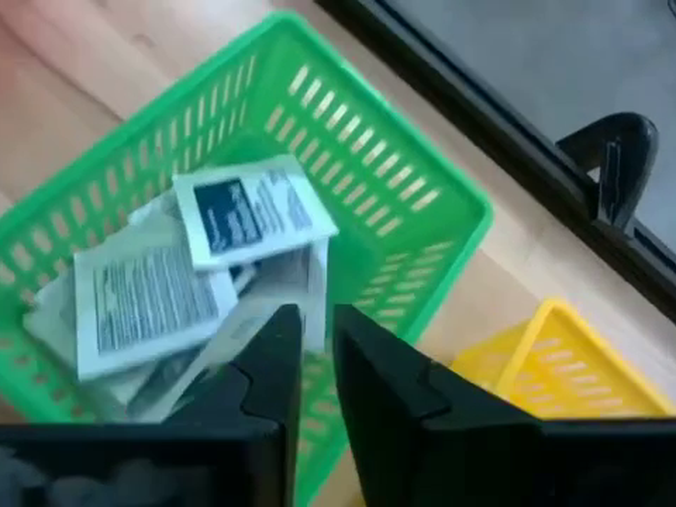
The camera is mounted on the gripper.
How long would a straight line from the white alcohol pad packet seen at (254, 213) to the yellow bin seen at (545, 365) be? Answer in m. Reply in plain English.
Straight-line distance, the white alcohol pad packet seen at (254, 213) to the yellow bin seen at (545, 365): 0.136 metres.
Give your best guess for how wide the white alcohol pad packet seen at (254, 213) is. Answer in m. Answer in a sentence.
To fit around the white alcohol pad packet seen at (254, 213), the fingers should spread 0.050 metres.
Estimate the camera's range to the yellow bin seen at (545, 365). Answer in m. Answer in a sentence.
The depth of the yellow bin seen at (545, 365) is 0.189 metres.
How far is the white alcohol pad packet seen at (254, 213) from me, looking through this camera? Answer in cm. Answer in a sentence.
Relative to the camera, the white alcohol pad packet seen at (254, 213) sits at a depth of 16.7 centimetres.
